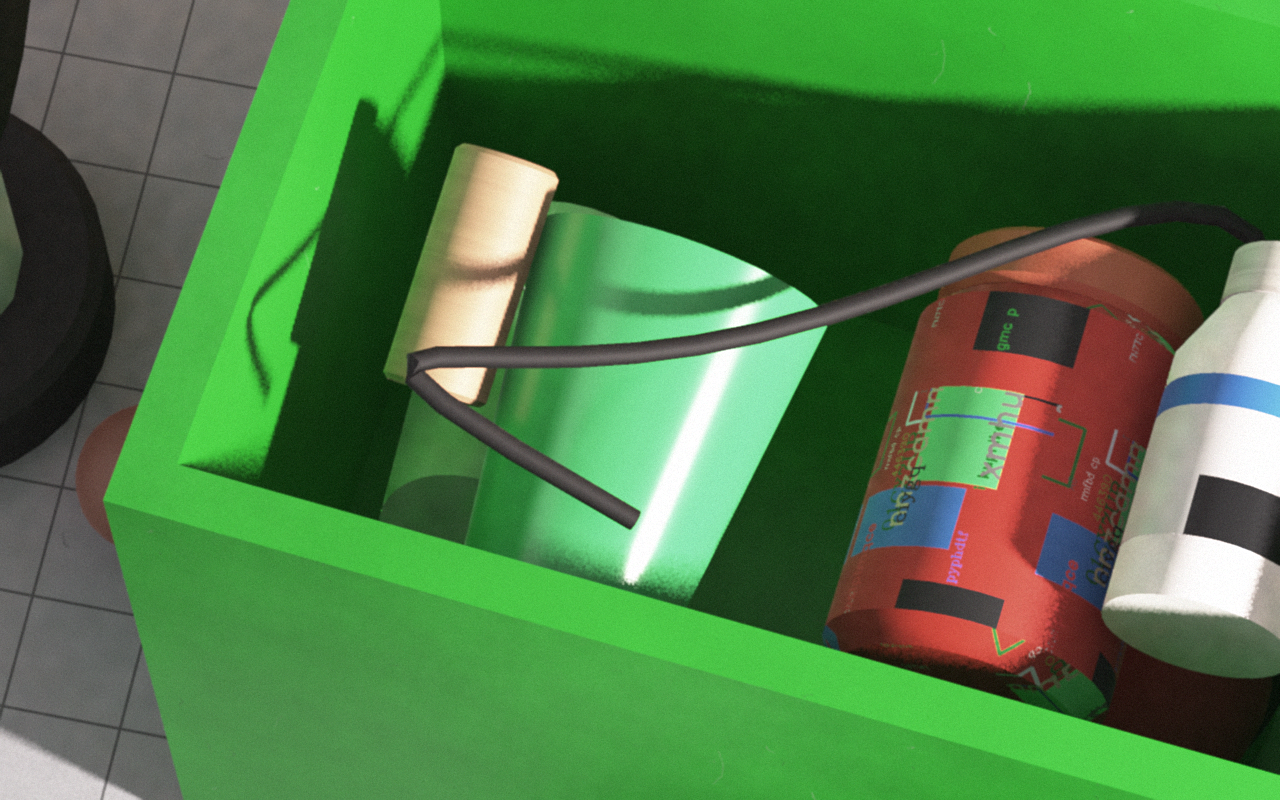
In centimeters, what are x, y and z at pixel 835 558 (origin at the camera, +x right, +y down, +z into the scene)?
(5.2, 4.2, 129.8)

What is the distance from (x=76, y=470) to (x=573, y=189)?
15.1cm

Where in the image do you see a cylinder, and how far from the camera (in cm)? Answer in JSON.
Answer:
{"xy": [473, 264], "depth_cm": 113.8}

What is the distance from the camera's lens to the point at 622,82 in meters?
1.241

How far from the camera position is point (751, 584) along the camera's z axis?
1.295 m

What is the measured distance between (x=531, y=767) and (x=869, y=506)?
0.100 m

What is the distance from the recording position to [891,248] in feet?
4.206

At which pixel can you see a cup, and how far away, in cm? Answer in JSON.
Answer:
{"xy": [636, 413], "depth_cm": 112.4}

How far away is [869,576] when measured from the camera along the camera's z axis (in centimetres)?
112.5

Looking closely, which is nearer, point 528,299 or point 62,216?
point 528,299

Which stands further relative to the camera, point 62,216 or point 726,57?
point 62,216

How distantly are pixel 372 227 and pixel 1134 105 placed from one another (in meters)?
0.194

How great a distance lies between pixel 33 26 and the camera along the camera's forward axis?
4.481ft

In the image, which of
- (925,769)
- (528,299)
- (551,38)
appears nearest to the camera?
(925,769)

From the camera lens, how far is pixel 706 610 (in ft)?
4.241

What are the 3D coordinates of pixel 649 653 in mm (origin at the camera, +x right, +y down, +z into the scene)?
(2, 55, 1056)

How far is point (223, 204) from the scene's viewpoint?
109.9 cm

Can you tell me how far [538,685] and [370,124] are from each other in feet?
0.539

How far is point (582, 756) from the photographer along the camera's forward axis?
1.130m
